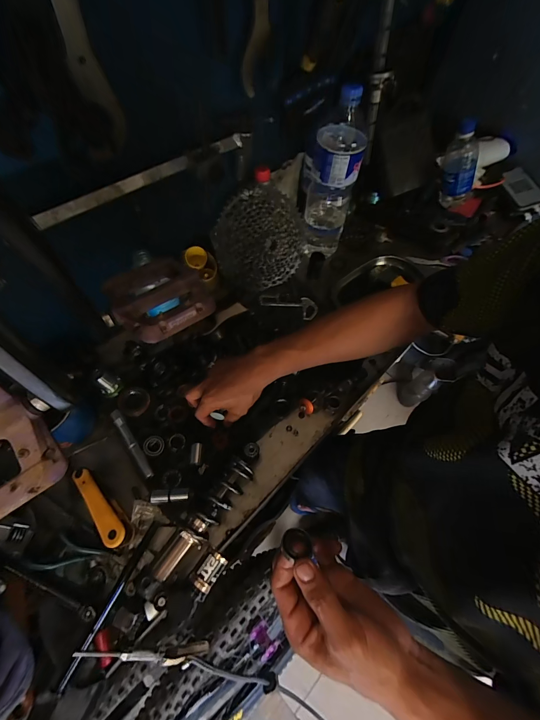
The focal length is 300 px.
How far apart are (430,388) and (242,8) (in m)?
1.205

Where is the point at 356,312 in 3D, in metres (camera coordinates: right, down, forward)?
(0.117, -0.064, 0.408)

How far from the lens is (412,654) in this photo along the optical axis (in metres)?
0.256

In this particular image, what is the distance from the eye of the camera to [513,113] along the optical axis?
721 mm

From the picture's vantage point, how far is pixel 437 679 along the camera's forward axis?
248 millimetres

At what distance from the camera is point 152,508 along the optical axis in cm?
45.6

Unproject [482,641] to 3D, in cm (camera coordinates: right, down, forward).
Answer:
(19.3, 25.6, 27.6)

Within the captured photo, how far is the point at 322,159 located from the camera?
0.536 meters

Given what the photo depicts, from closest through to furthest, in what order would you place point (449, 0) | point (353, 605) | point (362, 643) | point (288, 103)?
point (362, 643)
point (353, 605)
point (288, 103)
point (449, 0)

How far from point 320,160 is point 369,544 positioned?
2.082 feet

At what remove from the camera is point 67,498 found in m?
0.459

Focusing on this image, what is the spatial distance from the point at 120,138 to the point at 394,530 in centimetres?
60.0

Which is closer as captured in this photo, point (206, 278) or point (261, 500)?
point (261, 500)

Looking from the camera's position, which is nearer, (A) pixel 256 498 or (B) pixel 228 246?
(A) pixel 256 498

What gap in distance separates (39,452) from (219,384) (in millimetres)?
260

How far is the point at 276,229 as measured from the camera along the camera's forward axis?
1.959ft

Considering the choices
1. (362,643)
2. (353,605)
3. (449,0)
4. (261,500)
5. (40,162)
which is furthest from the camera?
(449,0)

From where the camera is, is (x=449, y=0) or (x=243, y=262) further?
(x=449, y=0)

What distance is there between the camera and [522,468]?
0.207m

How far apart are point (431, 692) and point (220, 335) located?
1.672 ft

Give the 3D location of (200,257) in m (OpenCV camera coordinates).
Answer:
(-0.138, -0.206, 0.606)

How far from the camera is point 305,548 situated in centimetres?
25.9

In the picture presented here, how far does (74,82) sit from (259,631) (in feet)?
3.702
